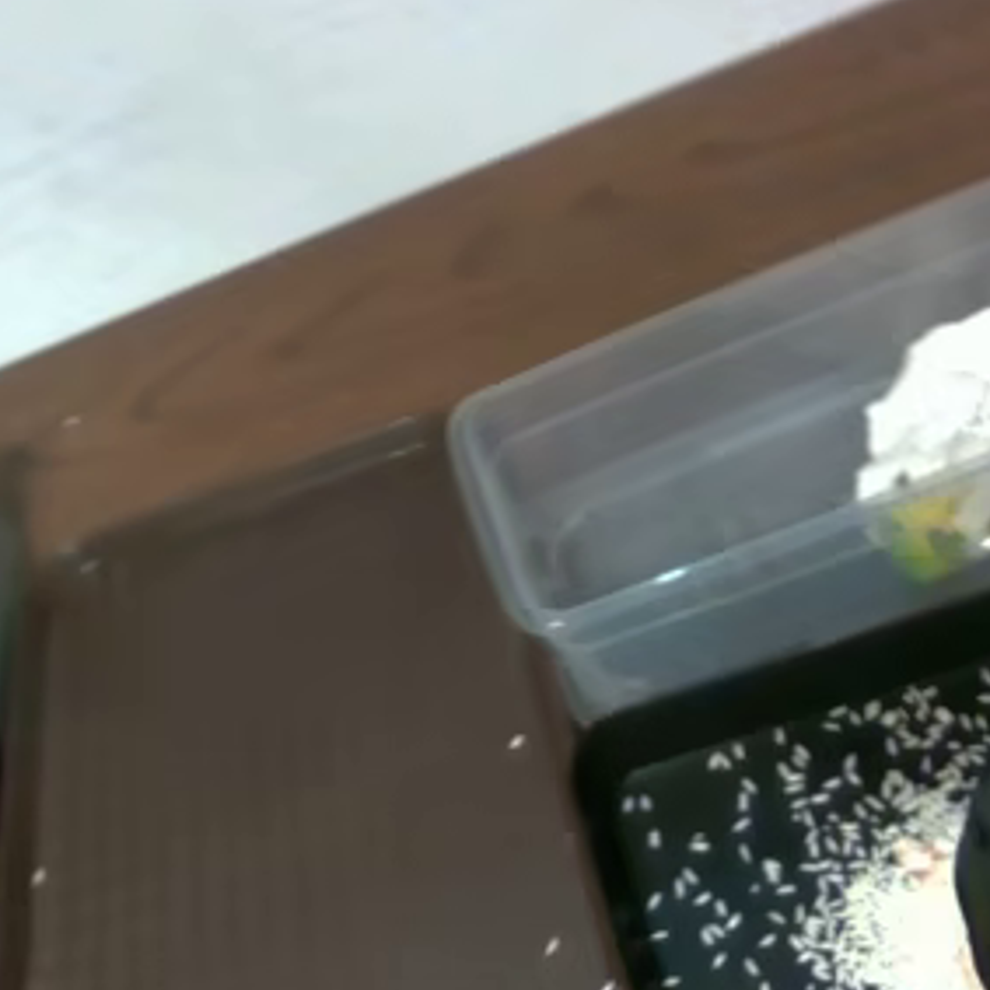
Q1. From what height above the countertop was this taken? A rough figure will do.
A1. 48 centimeters

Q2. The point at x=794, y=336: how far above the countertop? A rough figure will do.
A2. 6 centimeters

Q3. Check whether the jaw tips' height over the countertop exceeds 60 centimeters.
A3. nope

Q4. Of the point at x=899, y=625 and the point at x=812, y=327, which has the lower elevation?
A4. the point at x=899, y=625

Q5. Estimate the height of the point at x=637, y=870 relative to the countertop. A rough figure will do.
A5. 0 centimeters

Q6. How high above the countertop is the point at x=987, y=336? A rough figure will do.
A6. 4 centimeters

